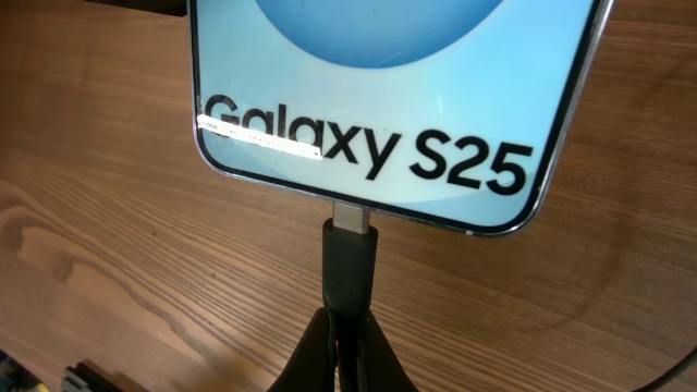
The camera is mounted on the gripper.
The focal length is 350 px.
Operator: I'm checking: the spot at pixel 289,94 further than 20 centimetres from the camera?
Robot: No.
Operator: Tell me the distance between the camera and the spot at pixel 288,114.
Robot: Its depth is about 6.8 centimetres.
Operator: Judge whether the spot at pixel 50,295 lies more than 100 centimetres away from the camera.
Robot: No.
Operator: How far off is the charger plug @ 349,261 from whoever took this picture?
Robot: Estimated at 8.4 centimetres.
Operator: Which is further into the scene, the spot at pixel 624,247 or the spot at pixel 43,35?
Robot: The spot at pixel 43,35, by depth.
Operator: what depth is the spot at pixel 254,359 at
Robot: 37.1 centimetres, roughly.
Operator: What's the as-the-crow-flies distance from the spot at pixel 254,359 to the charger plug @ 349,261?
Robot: 34.2 centimetres or so.
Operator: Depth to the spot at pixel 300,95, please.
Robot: Looks like 6.6 centimetres.
